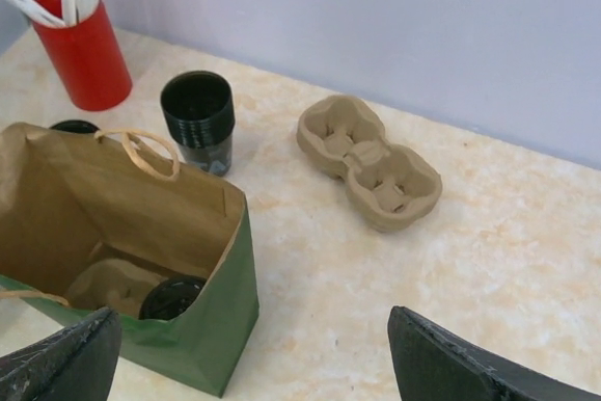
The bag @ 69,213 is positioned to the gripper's left.
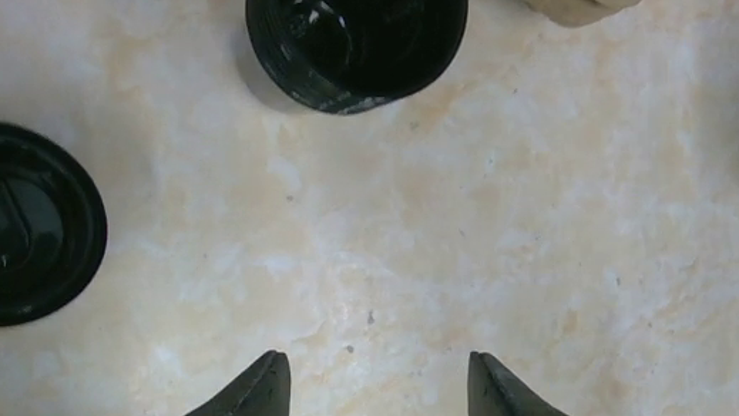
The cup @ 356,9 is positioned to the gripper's left.
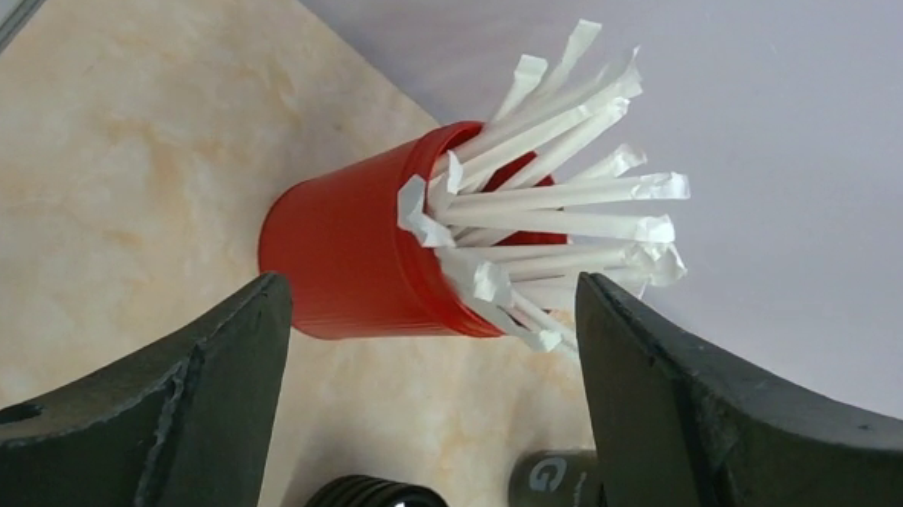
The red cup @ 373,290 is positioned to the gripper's left.
